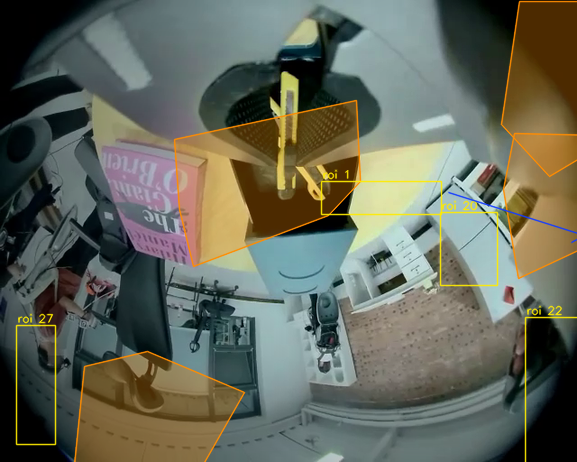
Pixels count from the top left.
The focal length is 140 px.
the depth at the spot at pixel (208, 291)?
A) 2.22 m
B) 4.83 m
A) 2.22 m
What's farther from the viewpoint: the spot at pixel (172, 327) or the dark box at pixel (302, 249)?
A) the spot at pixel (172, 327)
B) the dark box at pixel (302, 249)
A) the spot at pixel (172, 327)
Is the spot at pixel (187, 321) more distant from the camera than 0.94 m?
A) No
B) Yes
B) Yes
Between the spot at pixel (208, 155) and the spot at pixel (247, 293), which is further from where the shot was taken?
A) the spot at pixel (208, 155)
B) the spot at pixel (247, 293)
B) the spot at pixel (247, 293)
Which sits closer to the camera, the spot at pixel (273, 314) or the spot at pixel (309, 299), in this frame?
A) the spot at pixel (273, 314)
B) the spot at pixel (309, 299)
B) the spot at pixel (309, 299)
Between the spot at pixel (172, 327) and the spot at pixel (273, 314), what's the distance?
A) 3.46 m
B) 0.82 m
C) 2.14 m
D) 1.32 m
C) 2.14 m
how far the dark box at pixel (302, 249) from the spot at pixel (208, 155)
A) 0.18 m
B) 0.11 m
A) 0.18 m
